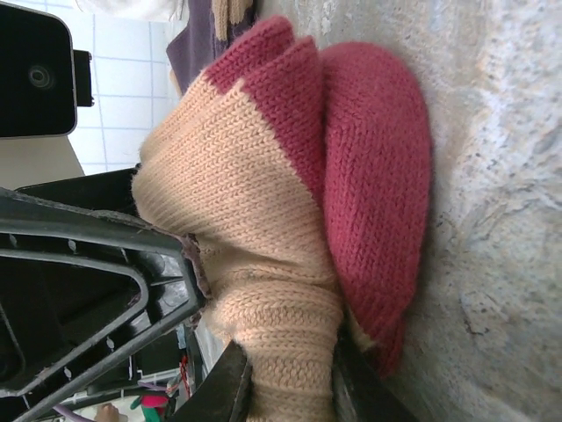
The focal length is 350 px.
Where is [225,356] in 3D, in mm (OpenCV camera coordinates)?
(-12, 30, 70)

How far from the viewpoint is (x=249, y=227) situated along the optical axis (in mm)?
73

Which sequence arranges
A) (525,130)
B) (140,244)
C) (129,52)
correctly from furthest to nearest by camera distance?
1. (129,52)
2. (140,244)
3. (525,130)

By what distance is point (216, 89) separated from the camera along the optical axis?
0.071m

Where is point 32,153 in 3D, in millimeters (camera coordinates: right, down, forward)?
(-98, -22, 131)

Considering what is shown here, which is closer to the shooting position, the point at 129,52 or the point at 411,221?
the point at 411,221

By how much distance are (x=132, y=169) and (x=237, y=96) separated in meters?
0.099

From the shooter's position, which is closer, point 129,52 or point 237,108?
point 237,108

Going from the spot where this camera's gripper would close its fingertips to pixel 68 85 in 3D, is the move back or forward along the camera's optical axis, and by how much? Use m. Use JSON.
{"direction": "forward", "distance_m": 0.036}

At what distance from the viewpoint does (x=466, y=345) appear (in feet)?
0.207

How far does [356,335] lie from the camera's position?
0.075 m

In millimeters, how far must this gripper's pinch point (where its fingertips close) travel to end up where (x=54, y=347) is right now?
68

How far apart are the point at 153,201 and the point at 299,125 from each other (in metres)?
0.044

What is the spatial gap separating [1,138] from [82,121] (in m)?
0.626

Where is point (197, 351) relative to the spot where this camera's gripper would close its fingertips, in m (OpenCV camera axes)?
(-0.108, 0.135, 0.322)

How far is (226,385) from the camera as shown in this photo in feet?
0.202

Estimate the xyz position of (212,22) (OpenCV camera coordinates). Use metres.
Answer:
(-0.034, -0.090, 0.163)

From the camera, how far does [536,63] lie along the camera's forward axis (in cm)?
4.9

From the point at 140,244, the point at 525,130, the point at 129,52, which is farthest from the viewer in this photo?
the point at 129,52

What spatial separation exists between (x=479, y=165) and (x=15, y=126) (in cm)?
14.3

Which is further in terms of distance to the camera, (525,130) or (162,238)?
(162,238)

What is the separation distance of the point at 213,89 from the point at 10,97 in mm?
92

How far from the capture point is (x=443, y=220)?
0.218ft

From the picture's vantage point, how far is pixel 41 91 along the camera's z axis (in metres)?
0.123

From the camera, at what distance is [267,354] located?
67 millimetres

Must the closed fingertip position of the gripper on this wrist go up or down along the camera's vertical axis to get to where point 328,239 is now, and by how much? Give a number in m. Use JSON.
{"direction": "up", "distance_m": 0.029}
